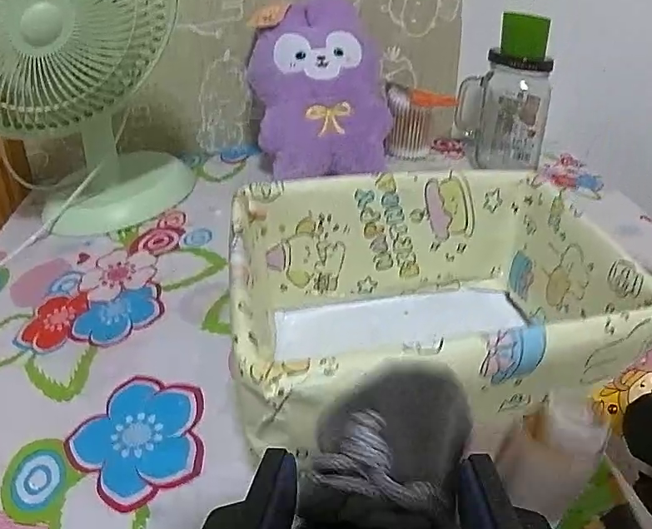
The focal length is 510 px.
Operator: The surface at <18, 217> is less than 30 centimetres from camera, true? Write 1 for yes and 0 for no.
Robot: 0
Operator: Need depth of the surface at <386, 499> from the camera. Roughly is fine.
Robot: 10 centimetres
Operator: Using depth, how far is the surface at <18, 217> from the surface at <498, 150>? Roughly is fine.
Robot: 54 centimetres
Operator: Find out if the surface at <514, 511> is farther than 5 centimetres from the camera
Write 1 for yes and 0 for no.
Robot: 1
